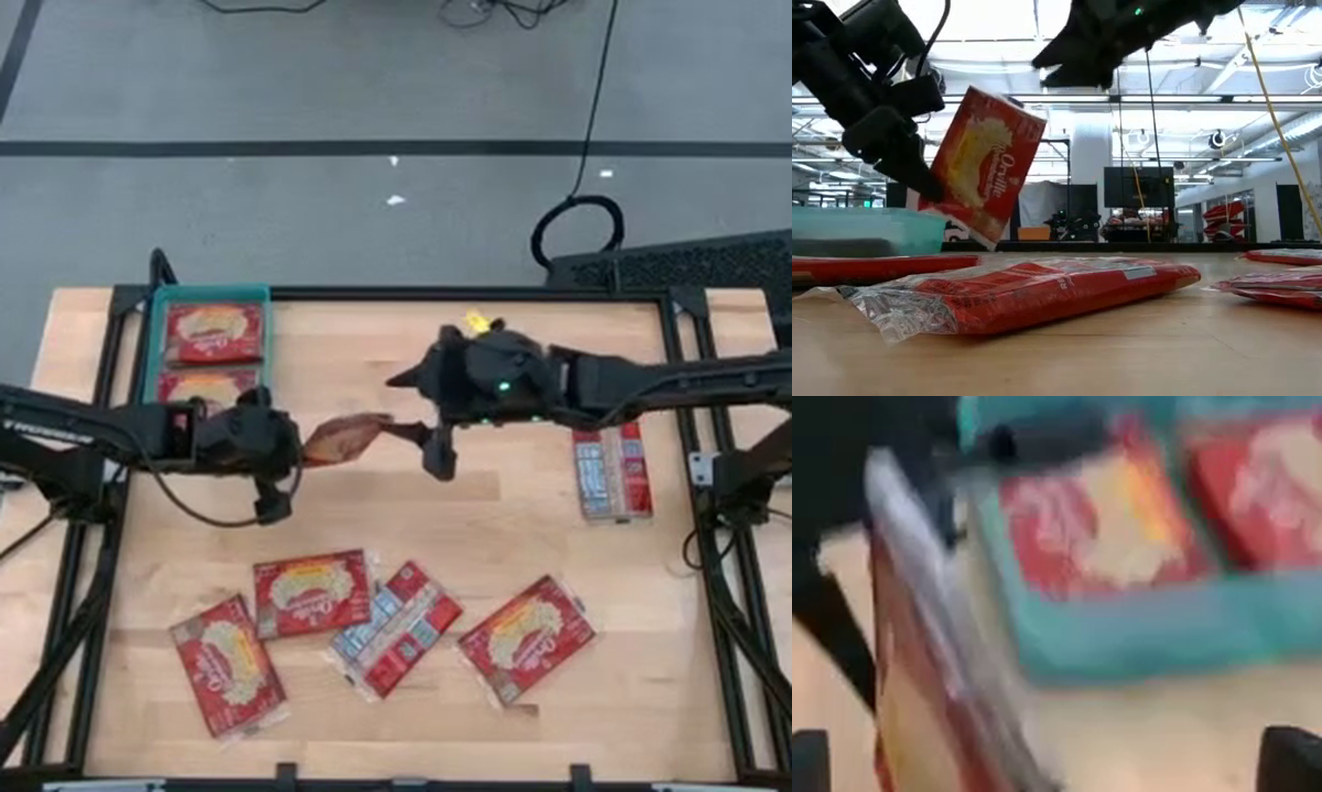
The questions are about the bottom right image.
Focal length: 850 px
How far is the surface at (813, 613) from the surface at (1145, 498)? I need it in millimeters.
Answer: 251 mm or so.
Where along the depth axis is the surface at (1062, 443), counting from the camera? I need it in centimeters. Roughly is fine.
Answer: Close to 27 cm.
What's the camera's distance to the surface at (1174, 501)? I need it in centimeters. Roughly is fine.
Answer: Approximately 47 cm.
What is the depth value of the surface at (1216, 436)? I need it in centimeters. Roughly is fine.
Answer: It's roughly 51 cm from the lens.
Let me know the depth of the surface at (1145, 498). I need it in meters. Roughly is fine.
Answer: It's roughly 0.46 m from the lens.
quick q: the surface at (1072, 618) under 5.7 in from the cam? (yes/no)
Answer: No
